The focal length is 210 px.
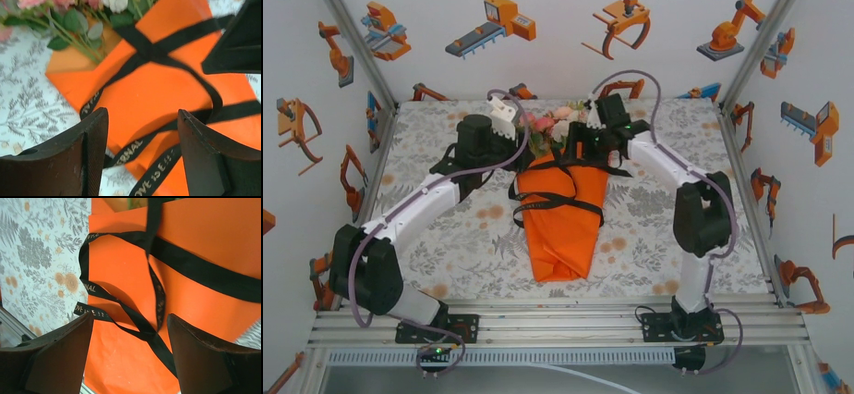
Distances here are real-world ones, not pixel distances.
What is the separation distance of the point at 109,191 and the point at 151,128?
11.0 cm

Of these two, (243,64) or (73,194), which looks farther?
(243,64)

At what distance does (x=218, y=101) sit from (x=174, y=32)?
0.12m

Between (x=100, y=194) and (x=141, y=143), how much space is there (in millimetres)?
98

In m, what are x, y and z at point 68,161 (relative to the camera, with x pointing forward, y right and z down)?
(0.076, -0.022, 0.022)

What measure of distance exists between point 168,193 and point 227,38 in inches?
8.37

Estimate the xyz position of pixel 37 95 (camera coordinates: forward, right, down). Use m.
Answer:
(0.327, -0.141, -0.004)

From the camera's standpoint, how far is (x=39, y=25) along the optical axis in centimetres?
32.9

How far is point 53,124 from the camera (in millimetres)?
322

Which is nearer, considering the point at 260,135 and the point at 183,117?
the point at 183,117

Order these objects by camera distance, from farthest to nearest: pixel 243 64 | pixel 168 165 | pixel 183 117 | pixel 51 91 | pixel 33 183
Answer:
1. pixel 51 91
2. pixel 168 165
3. pixel 243 64
4. pixel 183 117
5. pixel 33 183

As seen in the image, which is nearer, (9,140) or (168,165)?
(168,165)

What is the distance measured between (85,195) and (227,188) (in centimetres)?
6.4

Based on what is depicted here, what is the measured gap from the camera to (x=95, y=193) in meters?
0.12

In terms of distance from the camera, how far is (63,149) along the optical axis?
0.262ft

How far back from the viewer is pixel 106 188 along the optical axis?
31.4cm

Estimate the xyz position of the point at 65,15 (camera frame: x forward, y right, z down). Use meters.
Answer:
(0.321, -0.100, -0.127)

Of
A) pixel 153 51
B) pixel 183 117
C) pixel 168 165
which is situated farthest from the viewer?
pixel 153 51

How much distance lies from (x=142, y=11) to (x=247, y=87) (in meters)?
0.21

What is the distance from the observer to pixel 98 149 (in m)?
0.12

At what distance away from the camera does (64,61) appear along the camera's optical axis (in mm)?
337

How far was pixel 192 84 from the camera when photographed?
31.8cm

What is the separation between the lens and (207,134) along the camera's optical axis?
9.4cm
